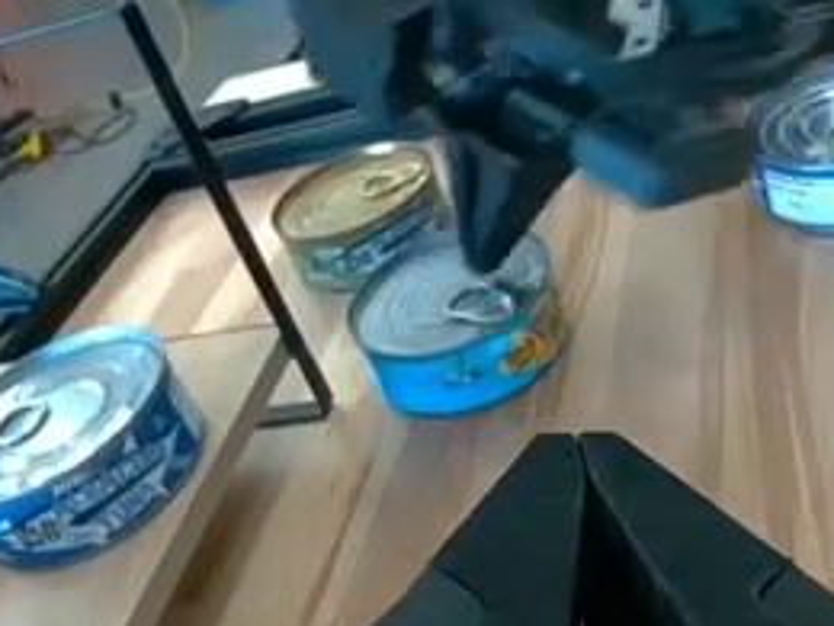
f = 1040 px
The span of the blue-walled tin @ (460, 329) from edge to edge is 8 cm.
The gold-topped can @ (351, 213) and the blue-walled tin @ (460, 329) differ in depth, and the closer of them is the blue-walled tin.
